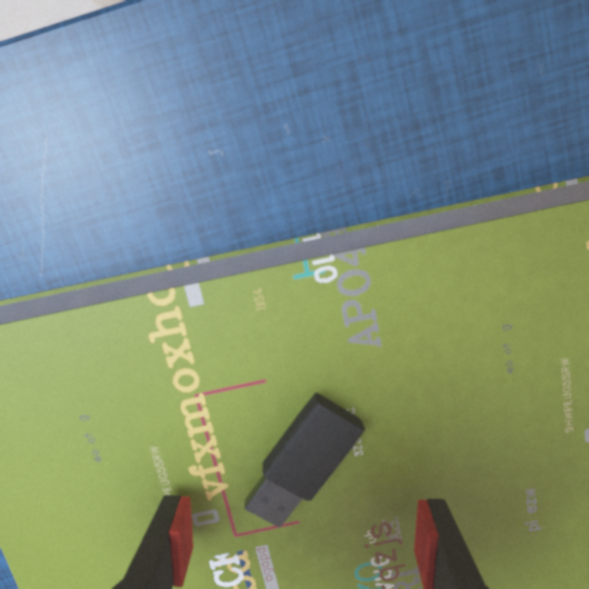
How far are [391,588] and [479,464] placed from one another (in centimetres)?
4.9

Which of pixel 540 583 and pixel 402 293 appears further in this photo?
pixel 540 583

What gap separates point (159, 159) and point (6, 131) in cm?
4.2

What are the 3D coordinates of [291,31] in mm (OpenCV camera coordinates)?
(-1, -73, 151)

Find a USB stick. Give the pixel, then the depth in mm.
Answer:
[303,459], 145 mm

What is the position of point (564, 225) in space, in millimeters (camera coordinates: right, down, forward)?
(69, -18, 140)

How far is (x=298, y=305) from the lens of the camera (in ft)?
0.462

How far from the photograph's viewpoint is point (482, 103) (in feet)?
0.526

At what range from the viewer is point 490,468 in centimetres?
15.9

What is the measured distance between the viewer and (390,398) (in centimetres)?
15.0

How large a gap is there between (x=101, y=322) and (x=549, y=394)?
123 millimetres

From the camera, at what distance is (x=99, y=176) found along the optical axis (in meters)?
0.159

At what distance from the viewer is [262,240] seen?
0.549 ft

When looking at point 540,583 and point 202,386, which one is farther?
point 540,583

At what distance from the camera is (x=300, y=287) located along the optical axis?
0.458 feet

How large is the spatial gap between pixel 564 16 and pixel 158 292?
0.449 feet

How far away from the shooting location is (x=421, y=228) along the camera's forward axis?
0.499 ft

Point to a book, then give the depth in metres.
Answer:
(250, 352), 0.144 metres
